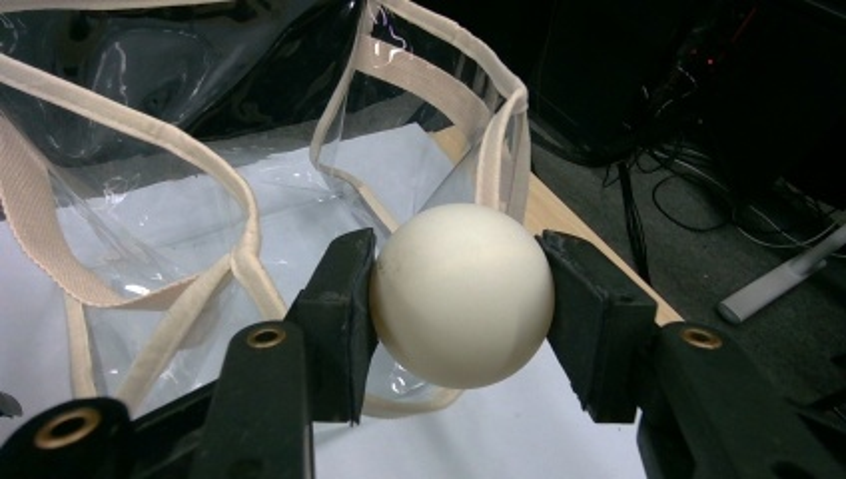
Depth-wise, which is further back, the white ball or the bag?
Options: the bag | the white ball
the bag
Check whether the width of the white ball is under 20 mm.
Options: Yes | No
No
